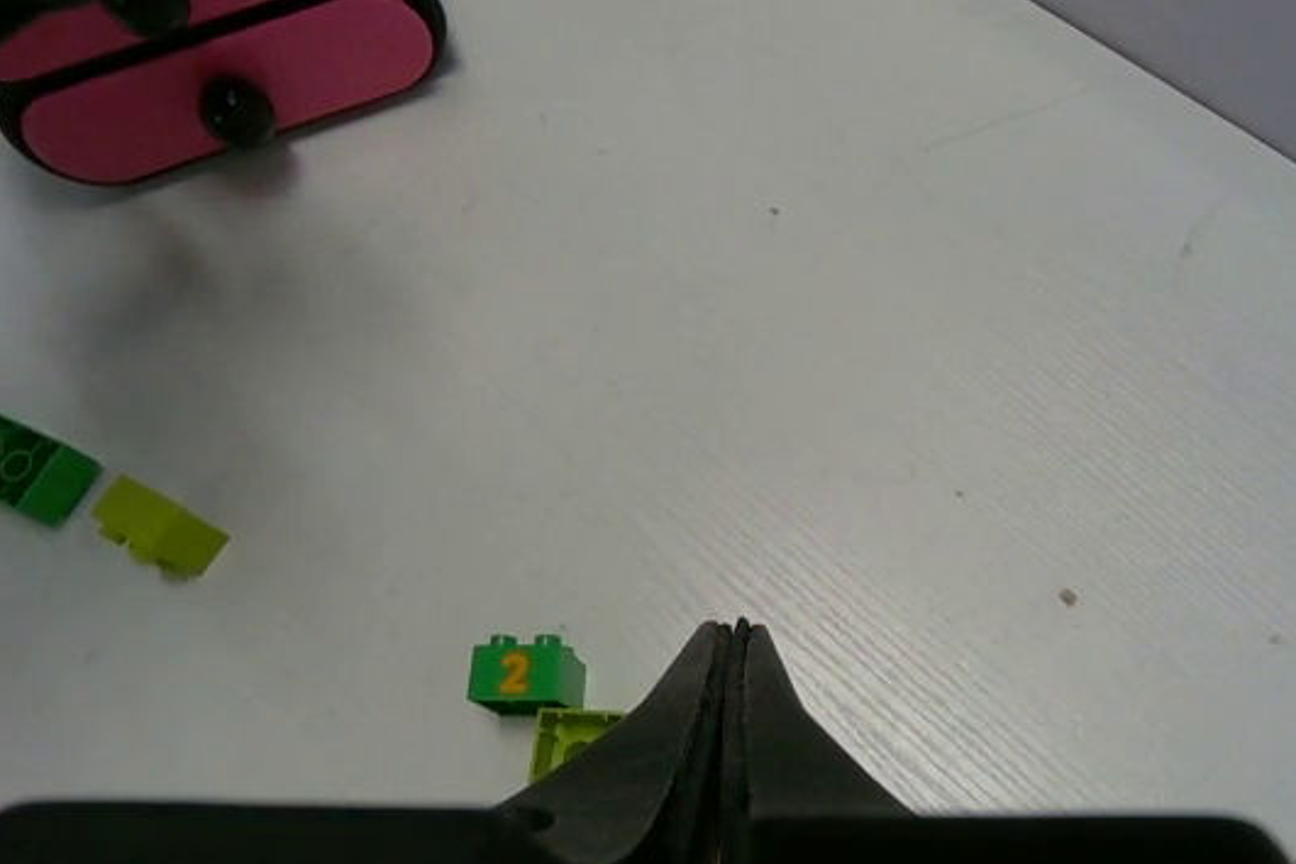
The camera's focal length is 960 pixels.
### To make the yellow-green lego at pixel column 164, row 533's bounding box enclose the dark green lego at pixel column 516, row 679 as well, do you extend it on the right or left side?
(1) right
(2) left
(1)

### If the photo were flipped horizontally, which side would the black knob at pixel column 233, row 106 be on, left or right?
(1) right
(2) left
(1)

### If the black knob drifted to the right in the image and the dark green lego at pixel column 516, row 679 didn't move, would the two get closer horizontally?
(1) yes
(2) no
(1)

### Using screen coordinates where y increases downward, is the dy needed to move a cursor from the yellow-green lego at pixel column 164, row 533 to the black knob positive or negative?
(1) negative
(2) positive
(1)

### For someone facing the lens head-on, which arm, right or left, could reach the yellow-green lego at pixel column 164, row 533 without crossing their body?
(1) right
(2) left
(1)

